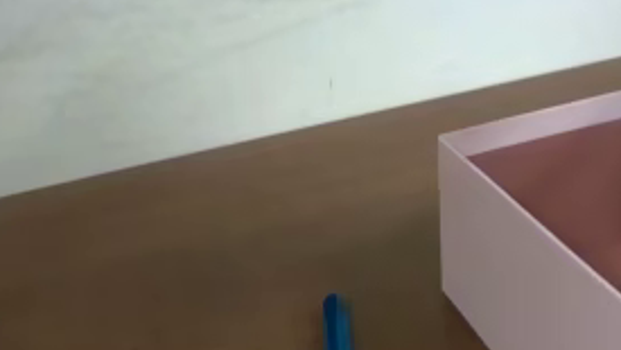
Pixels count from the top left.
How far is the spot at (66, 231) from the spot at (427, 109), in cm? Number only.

31.4

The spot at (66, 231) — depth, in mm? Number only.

532

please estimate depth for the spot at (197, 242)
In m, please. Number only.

0.491

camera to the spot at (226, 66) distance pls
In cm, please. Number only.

60.9

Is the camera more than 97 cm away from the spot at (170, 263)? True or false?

False

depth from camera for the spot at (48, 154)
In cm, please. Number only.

60.4

